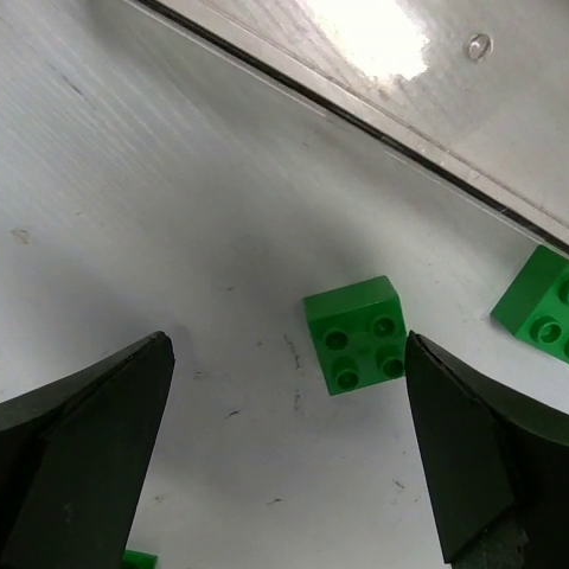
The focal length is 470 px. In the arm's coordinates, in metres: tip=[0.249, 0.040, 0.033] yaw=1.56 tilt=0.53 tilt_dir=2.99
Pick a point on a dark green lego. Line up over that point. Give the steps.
Dark green lego: pixel (558, 307)
Spot straight below the gripper: (285, 313)
Error right in the picture ~ 0.092 m
Error up in the picture ~ 0.009 m
Picture right, in the arm's axes = (cos(yaw), sin(yaw)) = (cos(1.56), sin(1.56)) = (0.011, 1.000)
Picture up, in the arm's axes = (-sin(yaw), cos(yaw)) = (-1.000, 0.011)
Move = error right * picture right + error up * picture up = 0.092 * (0.011, 1.000) + 0.009 * (-1.000, 0.011) = (-0.008, 0.092) m
Goal = tip + move = (0.249, 0.040) + (-0.008, 0.092) = (0.241, 0.132) m
Length of the move = sqrt((-0.008)**2 + 0.092**2) = 0.092 m
Lined up before the move (within 0.02 m)? 0.092 >= 0.02, so no
